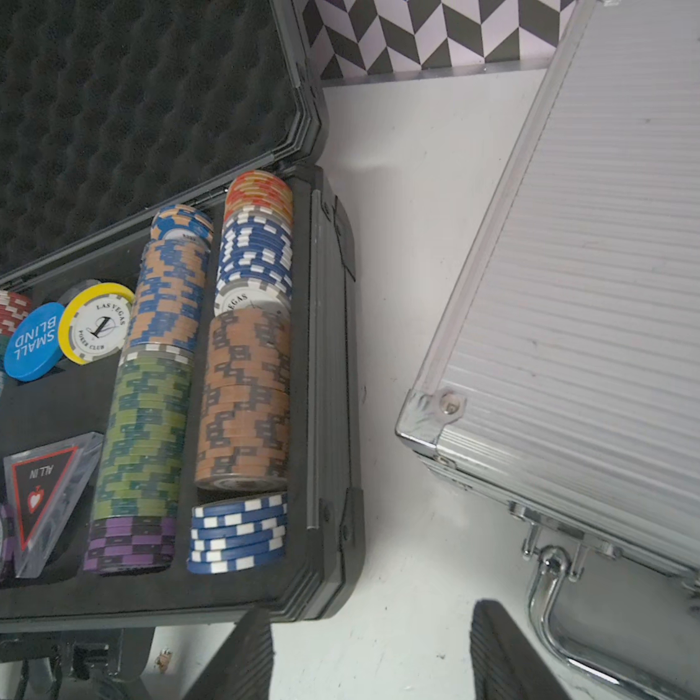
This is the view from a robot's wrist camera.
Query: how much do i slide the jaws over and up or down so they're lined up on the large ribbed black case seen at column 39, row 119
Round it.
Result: left by 21 centimetres; up by 11 centimetres
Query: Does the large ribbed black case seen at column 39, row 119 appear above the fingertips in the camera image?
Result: yes
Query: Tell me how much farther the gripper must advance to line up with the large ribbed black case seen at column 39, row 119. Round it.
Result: 28 centimetres
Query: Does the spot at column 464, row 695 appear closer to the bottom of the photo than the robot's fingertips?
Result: yes
